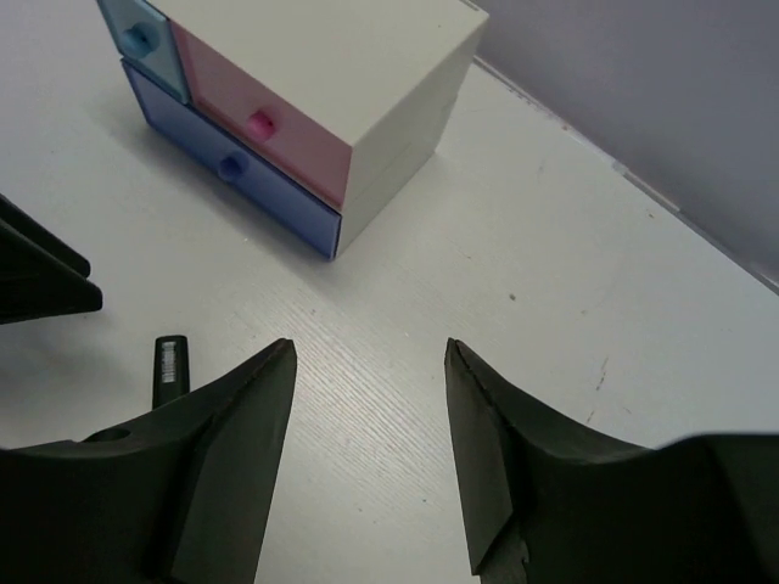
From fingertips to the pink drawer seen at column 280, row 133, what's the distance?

Around 231 millimetres, I'd say.

